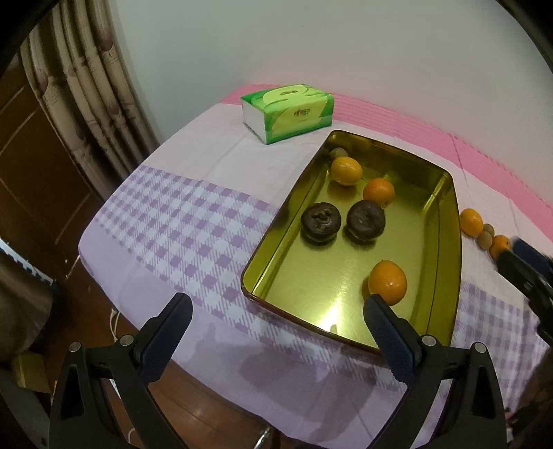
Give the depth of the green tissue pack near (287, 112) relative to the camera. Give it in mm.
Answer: 283 millimetres or so.
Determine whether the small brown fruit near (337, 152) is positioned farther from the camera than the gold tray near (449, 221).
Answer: Yes
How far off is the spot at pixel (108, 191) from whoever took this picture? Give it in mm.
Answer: It's roughly 811 millimetres from the lens.
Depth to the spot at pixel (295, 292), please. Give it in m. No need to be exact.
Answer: Its depth is about 0.19 metres.
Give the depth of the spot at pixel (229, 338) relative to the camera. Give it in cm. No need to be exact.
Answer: 17 centimetres, roughly.
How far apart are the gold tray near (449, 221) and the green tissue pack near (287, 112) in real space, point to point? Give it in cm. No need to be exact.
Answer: That's roughly 27 centimetres.
